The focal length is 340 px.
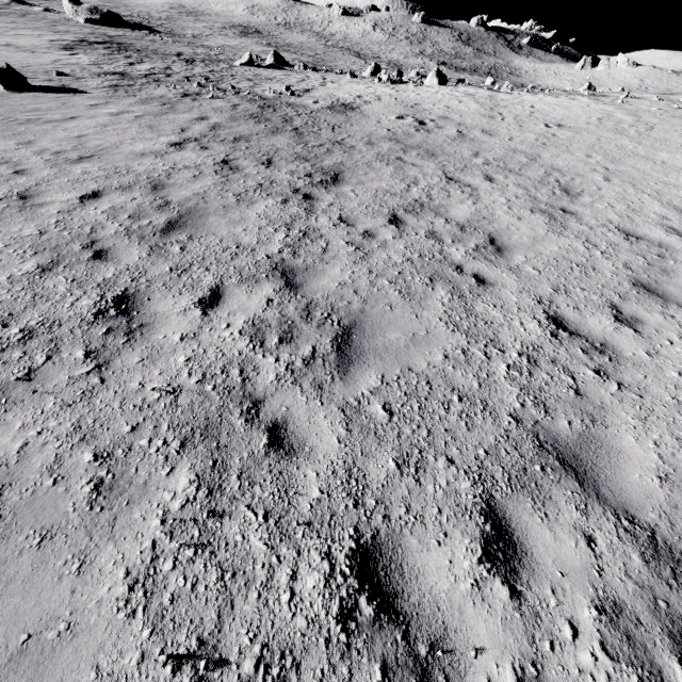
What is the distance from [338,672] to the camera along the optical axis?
209 centimetres

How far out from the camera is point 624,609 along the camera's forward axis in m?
2.43

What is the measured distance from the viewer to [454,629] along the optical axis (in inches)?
89.7

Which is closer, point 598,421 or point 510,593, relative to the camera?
point 510,593

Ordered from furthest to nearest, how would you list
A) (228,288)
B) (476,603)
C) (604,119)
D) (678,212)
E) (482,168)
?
1. (604,119)
2. (482,168)
3. (678,212)
4. (228,288)
5. (476,603)

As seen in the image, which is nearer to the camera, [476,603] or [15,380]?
[476,603]

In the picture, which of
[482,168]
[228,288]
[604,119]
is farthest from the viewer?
[604,119]

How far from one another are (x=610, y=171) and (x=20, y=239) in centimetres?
1389

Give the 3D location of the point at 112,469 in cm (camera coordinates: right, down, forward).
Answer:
(-191, 107, 284)

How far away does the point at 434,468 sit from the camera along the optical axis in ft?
10.1

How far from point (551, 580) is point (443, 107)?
1985 centimetres

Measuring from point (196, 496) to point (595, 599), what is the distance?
308 cm

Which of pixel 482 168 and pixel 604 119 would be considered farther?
pixel 604 119

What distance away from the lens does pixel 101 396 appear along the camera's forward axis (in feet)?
10.9

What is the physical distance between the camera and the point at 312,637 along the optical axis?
7.20ft

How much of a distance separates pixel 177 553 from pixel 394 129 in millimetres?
14389

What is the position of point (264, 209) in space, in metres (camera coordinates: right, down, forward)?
(-1.50, -2.59, 6.72)

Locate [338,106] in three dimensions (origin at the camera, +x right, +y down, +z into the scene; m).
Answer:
(-0.12, -10.95, 15.89)

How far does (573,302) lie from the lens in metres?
5.16

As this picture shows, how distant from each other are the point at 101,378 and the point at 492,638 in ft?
13.1

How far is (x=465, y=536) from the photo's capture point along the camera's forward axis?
2693 millimetres

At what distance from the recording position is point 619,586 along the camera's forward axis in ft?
8.30

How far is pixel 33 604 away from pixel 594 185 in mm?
12389
